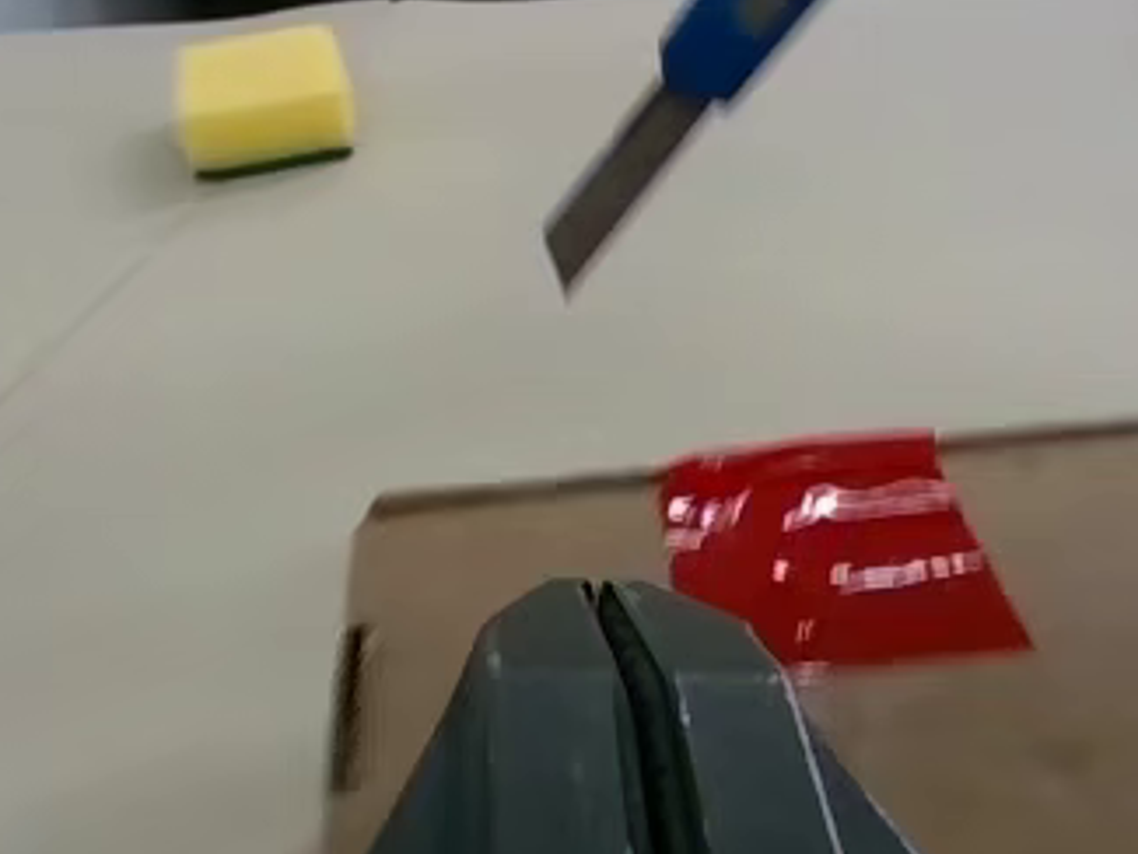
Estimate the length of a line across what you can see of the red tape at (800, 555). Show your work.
True size ≈ 4.4 cm
Edge pixels: (671, 567), (974, 540)
Size in the image = √((974 − 671)² + (567 − 540)²) = 304 px
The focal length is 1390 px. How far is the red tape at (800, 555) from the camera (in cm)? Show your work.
Depth = focal length × true size ÷ size in the image = 1390 × 4.4 ÷ 304 = 20.1 cm
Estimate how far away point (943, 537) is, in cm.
19.6
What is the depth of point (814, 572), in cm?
19.1
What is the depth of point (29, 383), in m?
0.43
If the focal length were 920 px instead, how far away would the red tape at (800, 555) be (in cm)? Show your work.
Depth = focal length × true size ÷ size in the image = 920 × 4.4 ÷ 304 = 13.3 cm
